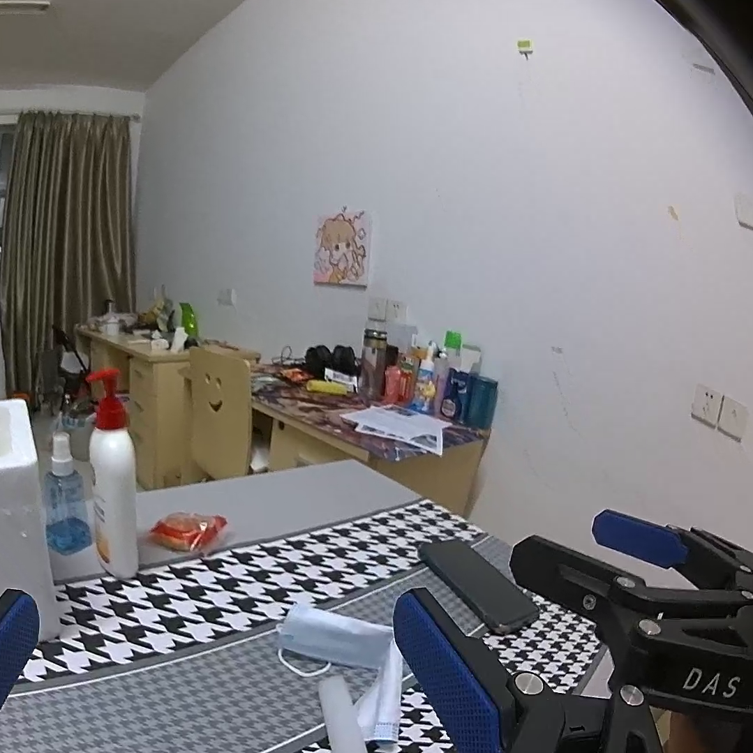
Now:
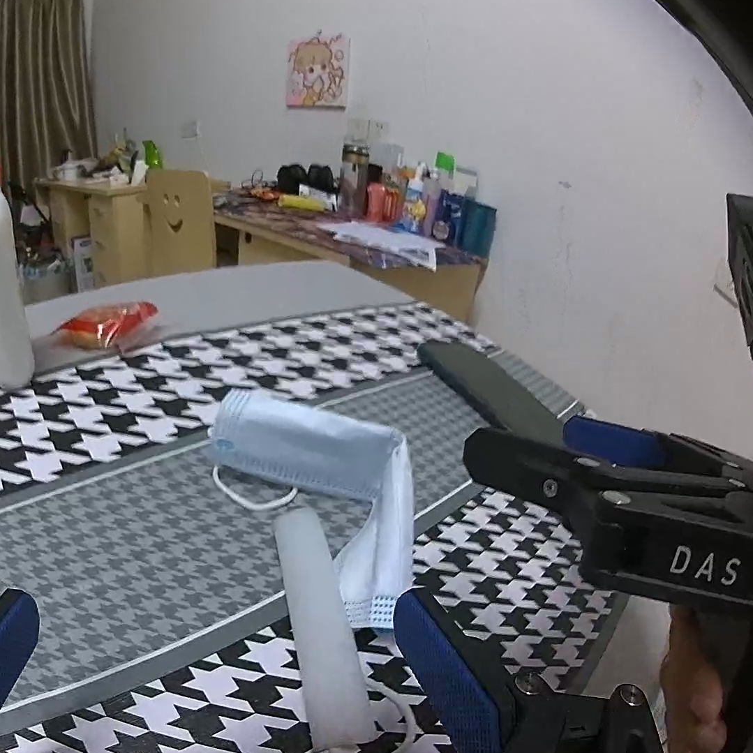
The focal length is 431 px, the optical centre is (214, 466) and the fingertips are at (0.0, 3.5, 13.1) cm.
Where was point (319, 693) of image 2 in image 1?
out of view
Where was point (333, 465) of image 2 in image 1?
[355, 649]
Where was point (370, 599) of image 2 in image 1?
[375, 725]
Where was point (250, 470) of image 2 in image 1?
[302, 652]
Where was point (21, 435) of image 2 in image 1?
[138, 617]
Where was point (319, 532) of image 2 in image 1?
[345, 687]
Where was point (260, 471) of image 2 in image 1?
[309, 653]
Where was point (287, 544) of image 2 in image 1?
[326, 696]
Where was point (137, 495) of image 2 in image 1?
[229, 666]
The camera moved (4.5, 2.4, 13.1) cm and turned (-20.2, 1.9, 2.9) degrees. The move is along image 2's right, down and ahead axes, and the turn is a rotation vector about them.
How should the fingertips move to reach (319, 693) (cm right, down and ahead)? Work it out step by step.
Same point in image 1: out of view, so can't triangulate
Depth by eye ≈ 13.4 cm
Right of the camera ≈ 3.7 cm
Down from the camera ≈ 8.0 cm
Offset = (right, down, depth) - fingertips = (3.7, 8.0, 13.4) - (0.0, 3.5, 13.1) = (3.7, 4.5, 0.3) cm
If I closed now, would that point be between the fingertips? no
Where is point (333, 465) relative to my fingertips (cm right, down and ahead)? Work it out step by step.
Same point in image 1: (355, 649)
Lens distortion: too large to triangulate
Depth by eye ≈ 19.9 cm
Right of the camera = (x - centre x) * depth / focal length = (333 - 214) * 19.9 / 431 = 5.5 cm
Down from the camera = (y - centre y) * depth / focal length = (465 - 466) * 19.9 / 431 = 0.0 cm
Offset = (right, down, depth) - fingertips = (5.5, 0.0, 19.9) - (0.0, 3.5, 13.1) = (5.5, -3.5, 6.8) cm
If I closed now, would that point be between the fingertips? no
